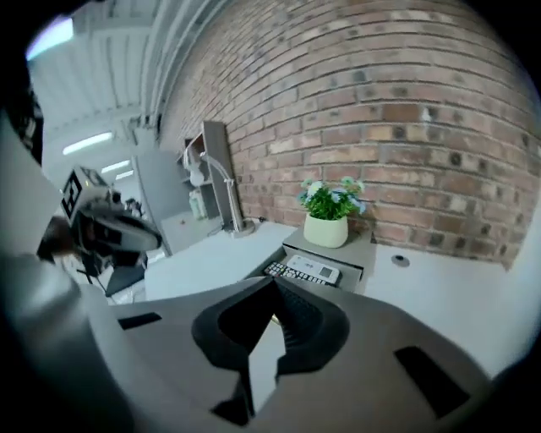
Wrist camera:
Which has the lower depth value, the point at (x=181, y=216) or the point at (x=276, y=100)?

point at (x=276, y=100)

Taking the point at (x=333, y=296) as the reference, how far behind it is the point at (x=296, y=188) in depth (m)? Leave out the unit.

0.432

Give me the depth of the point at (x=177, y=118). In m, please. Leave out the unit.

1.182

Distance of the point at (x=166, y=141) from the lens (m)? Leave out the unit.

1.879

